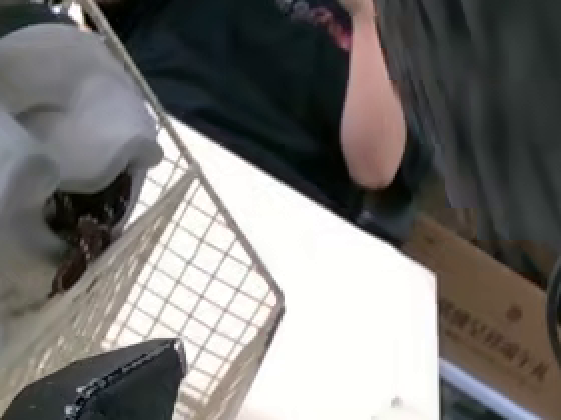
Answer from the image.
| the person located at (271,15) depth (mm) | 1182 |
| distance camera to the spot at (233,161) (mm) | 769 |
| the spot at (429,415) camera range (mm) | 574 |
